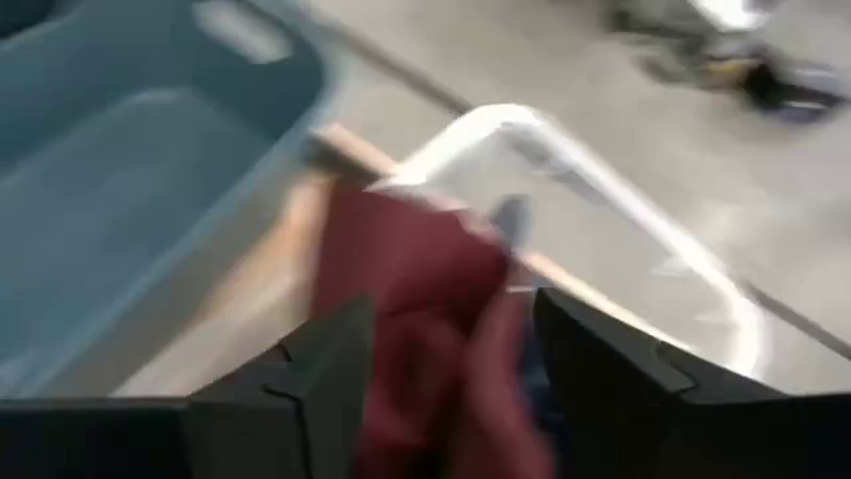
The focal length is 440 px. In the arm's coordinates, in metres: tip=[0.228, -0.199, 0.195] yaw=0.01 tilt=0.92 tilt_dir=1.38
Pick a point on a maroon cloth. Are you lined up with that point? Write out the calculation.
Maroon cloth: at (412, 293)
Where the gripper would land if lowered straight down: (358, 428)
Gap right in the picture ≈ -0.006 m, after correcting for the viewing angle (in raw pixels, the point is right of the landing spot)
Gap up in the picture ≈ 0.020 m
Picture right, in the arm's axes = (cos(yaw), sin(yaw)) = (cos(0.01), sin(0.01)) = (1.000, 0.010)
Picture up, in the arm's axes = (-sin(yaw), cos(yaw)) = (-0.010, 1.000)
Move = gap right · picture right + gap up · picture up = -0.006 · (1.000, 0.010) + 0.020 · (-0.010, 1.000) = (-0.006, 0.020) m
Goal = tip + move = (0.228, -0.199) + (-0.006, 0.020) = (0.222, -0.179) m
Length of the move = √((-0.006)² + 0.020²) = 0.021 m
Lined up (within 0.02 m)? 0.021 ≥ 0.02, so no
